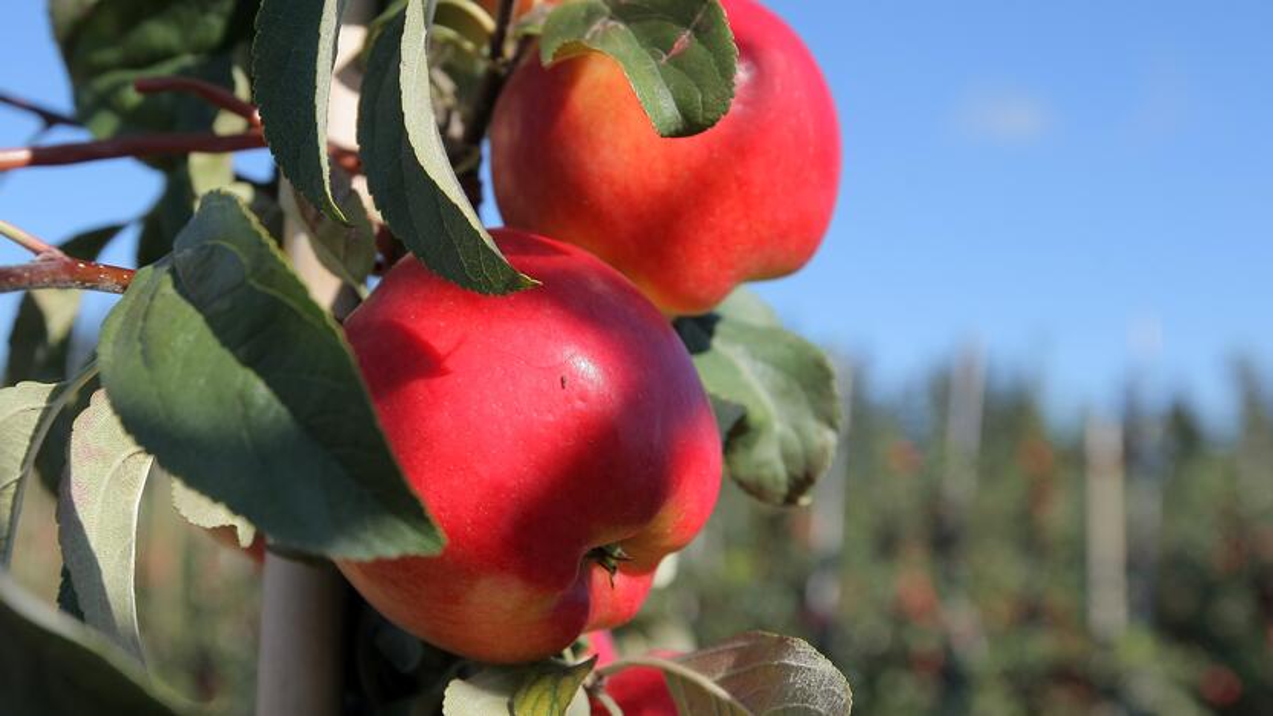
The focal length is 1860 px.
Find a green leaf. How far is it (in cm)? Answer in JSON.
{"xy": [256, 393], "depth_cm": 28.2}
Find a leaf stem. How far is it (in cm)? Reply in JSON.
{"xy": [202, 94], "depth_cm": 43.3}
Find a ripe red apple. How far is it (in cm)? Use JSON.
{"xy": [534, 450], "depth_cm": 34.0}
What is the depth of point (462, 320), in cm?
34.7
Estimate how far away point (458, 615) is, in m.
0.348
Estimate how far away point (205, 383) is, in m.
0.287
